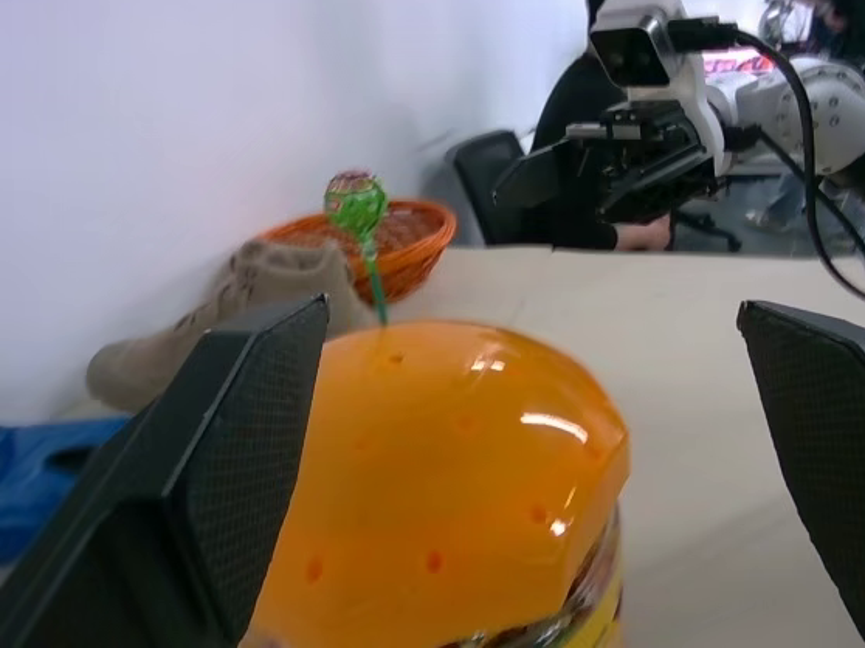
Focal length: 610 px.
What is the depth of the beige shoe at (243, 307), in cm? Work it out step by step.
Actual span ≈ 25.8 cm
Opposite edges: (89, 364), (348, 269)
Span in pixels = √((348 - 89)² + (364 - 269)²) = 276 px
Depth = focal length × actual span / span in pixels = 610 × 25.8 / 276 = 57.0 cm
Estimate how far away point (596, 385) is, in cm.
21.5
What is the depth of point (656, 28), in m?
0.301
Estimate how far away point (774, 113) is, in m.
0.364
